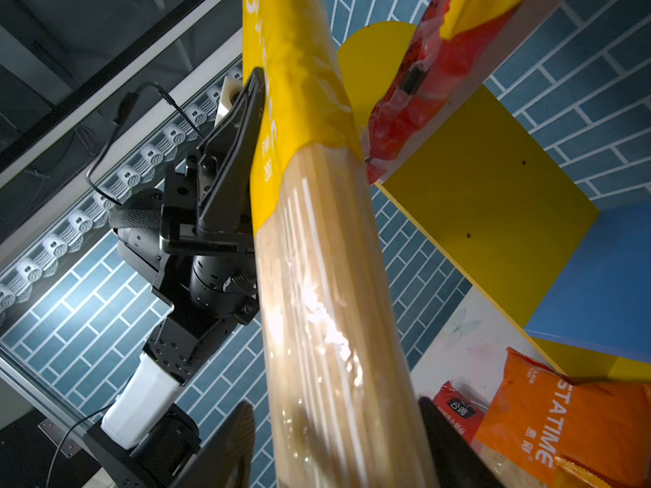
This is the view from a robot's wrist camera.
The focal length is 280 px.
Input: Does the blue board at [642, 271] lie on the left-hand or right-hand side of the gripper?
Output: Confirmed: right.
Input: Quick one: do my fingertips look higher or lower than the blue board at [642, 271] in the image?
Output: In the image, the fingertips appear lower than the blue board at [642, 271].
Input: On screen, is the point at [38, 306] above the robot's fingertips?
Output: Yes.
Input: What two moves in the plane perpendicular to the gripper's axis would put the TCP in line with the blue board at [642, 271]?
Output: Move the gripper 0.325 m to the right and 0.053 m down.
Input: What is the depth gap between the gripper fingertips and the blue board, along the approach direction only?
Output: Something like 0.181 m.
